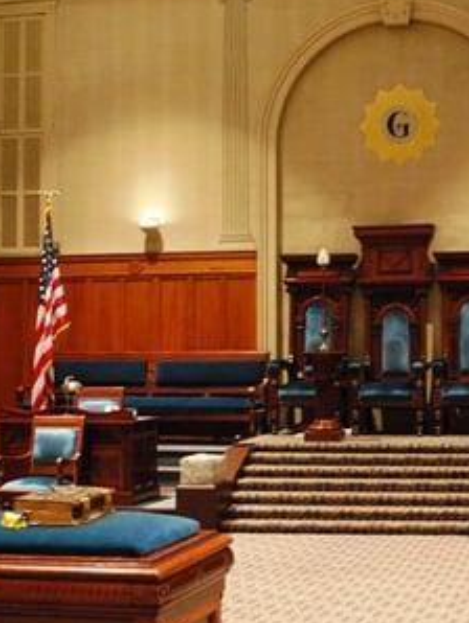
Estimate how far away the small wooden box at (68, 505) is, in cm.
387.3
